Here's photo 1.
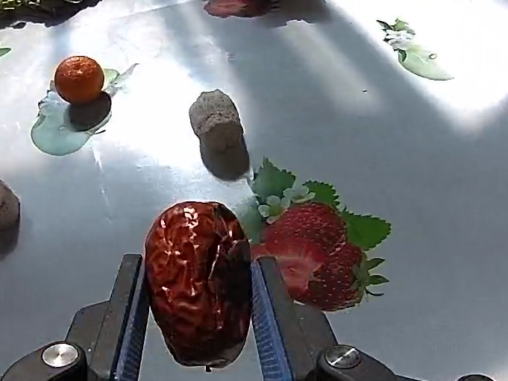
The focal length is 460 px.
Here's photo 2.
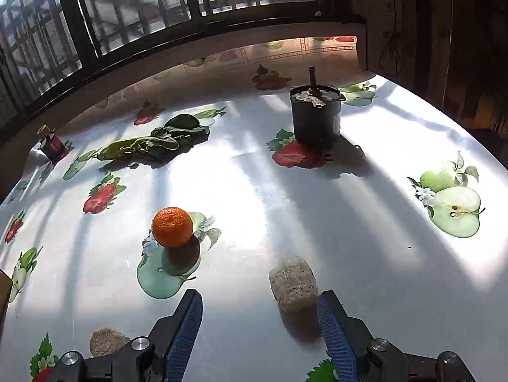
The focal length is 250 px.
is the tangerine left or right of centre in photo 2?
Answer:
Left.
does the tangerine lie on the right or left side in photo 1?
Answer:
Left.
